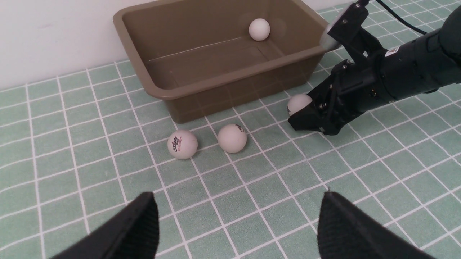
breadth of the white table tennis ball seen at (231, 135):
39 millimetres
